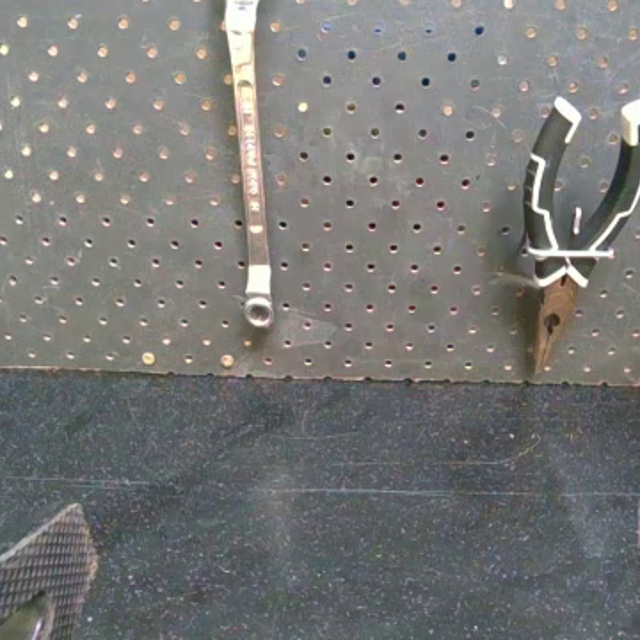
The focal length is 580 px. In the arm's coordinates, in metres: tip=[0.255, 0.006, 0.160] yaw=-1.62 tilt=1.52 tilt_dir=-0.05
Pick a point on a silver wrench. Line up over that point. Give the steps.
Silver wrench: pixel (249, 160)
Spot straight below the gripper: below the picture
Offset right in the picture ~ -0.072 m
Offset up in the picture ~ 0.240 m
Picture right, in the arm's axes = (cos(yaw), sin(yaw)) = (cos(-1.62), sin(-1.62)) = (-0.049, -0.999)
Picture up, in the arm's axes = (-sin(yaw), cos(yaw)) = (0.999, -0.049)
Move = offset right * picture right + offset up * picture up = -0.072 * (-0.049, -0.999) + 0.240 * (0.999, -0.049) = (0.243, 0.060) m
New position = tip + move = (0.255, 0.006) + (0.243, 0.060) = (0.498, 0.066) m
Length of the move = sqrt(0.243**2 + 0.060**2) = 0.250 m
Lined up before the move (within 0.02 m)? 0.250 >= 0.02, so no
